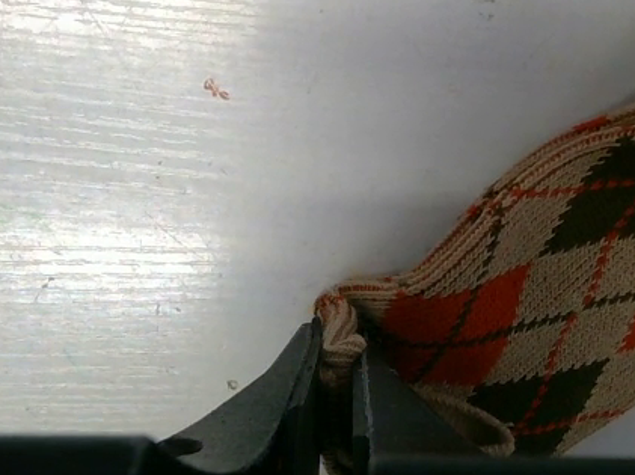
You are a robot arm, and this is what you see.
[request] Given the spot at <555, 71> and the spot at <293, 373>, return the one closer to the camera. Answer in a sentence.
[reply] The nearer to the camera, of the spot at <555, 71> and the spot at <293, 373>, is the spot at <293, 373>.
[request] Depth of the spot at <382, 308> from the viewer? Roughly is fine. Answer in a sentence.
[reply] Measured from the camera, the spot at <382, 308> is 14 cm away.
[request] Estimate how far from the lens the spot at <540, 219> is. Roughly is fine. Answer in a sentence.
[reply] The spot at <540, 219> lies at roughly 14 cm from the camera.
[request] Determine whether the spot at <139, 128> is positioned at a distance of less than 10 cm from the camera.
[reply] no
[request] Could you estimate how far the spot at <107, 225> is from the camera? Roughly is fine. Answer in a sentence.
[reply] From the viewpoint of this photo, the spot at <107, 225> is 15 cm away.
